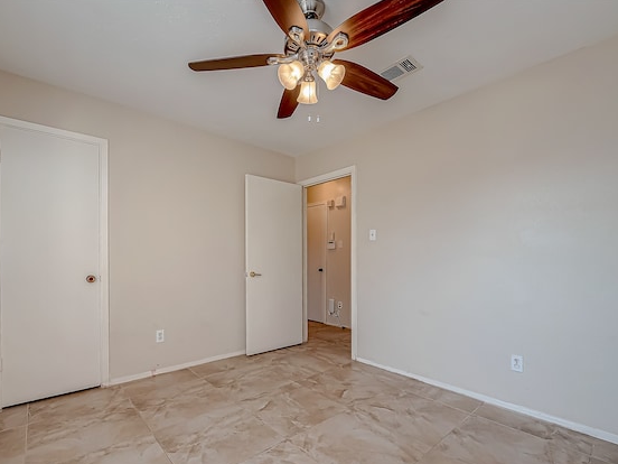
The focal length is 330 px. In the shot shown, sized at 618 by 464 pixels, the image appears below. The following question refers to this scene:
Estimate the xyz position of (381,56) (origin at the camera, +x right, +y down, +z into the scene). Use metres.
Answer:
(0.48, -1.15, 2.16)

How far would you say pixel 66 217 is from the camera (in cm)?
264

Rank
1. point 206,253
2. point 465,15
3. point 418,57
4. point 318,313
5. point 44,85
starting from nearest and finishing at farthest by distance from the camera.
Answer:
1. point 465,15
2. point 418,57
3. point 44,85
4. point 206,253
5. point 318,313

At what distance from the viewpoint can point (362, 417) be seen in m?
2.22

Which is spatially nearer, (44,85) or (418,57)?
(418,57)

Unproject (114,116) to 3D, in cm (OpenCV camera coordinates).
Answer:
(-169, -101, 291)

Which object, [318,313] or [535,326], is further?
[318,313]

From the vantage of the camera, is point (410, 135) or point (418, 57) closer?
point (418, 57)

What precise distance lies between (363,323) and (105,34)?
3097mm

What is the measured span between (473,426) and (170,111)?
3434mm

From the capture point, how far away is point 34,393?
98.0 inches

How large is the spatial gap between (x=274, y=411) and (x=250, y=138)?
106 inches

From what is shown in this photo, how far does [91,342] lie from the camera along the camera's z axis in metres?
2.72

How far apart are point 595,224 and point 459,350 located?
1.30m

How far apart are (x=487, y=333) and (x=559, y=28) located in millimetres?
2031

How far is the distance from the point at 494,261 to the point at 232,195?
2.63 metres

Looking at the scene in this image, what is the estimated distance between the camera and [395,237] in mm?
3107

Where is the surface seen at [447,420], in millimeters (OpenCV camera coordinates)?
(925, 1261, 2161)

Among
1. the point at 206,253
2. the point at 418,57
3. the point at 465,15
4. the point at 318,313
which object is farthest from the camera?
the point at 318,313

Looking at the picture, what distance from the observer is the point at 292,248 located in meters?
4.05

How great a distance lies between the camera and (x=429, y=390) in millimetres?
2647

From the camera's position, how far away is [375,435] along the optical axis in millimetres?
2003

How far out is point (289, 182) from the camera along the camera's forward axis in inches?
166
